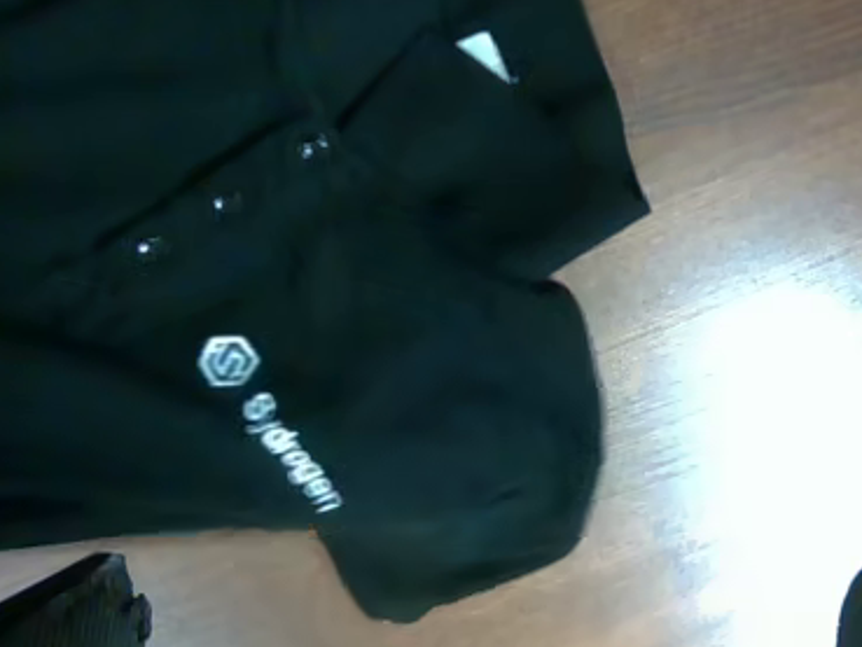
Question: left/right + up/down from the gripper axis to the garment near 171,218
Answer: 13.5 cm to the left, then 2.2 cm down.

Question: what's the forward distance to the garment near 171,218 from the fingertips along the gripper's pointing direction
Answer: 23.5 cm.

